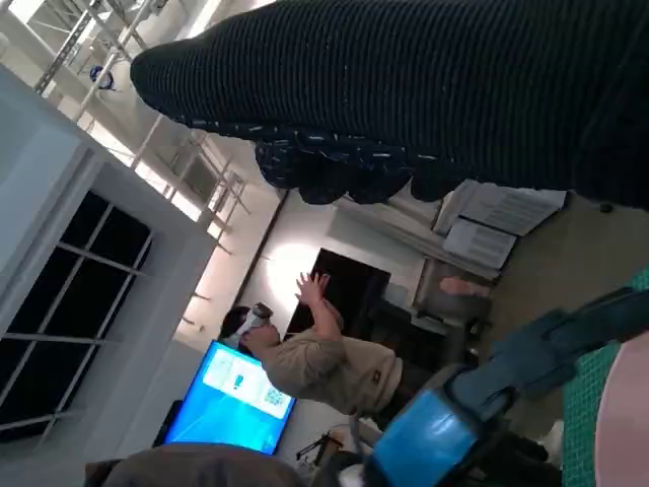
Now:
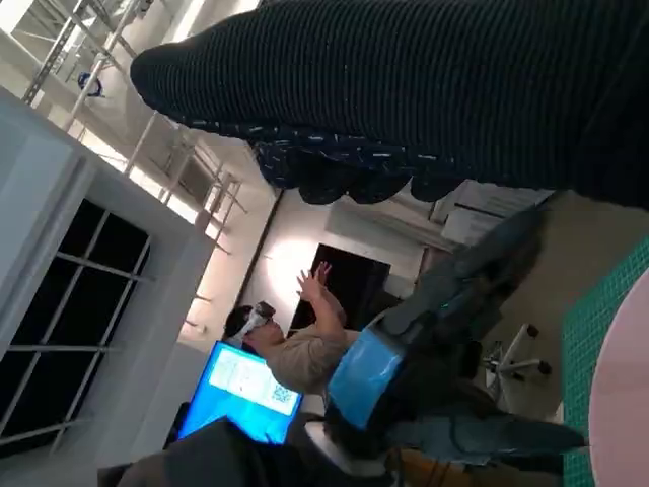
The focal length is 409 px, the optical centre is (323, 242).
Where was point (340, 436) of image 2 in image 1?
moved
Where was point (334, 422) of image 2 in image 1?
moved
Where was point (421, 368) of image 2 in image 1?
moved
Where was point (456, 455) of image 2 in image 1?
moved
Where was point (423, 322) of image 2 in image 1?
moved
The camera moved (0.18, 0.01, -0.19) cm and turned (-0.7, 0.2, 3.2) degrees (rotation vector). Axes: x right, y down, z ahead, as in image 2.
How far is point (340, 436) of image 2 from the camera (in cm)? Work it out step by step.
In image 1: it moved, so can't triangulate
Estimated depth ≈ 19.9 cm
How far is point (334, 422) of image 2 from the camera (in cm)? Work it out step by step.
In image 1: it moved, so can't triangulate
Estimated depth ≈ 20.1 cm
